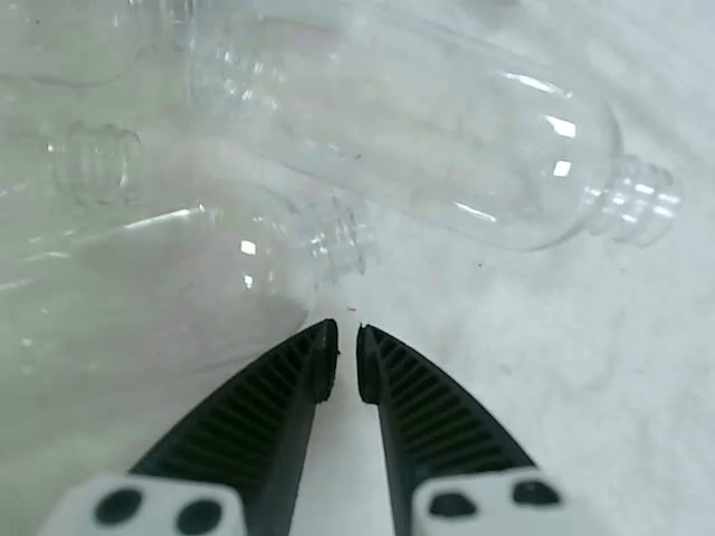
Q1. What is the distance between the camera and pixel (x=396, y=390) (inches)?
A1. 4.3 in, roughly.

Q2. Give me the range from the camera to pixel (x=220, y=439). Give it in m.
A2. It's 0.093 m away.

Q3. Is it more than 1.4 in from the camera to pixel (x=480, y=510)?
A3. Yes.

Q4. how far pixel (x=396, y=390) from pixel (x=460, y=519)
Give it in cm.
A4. Roughly 3.8 cm.

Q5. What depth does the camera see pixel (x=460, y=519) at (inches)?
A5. Close to 2.9 in.

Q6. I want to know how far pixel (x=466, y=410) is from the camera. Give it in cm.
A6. It's 10.1 cm away.

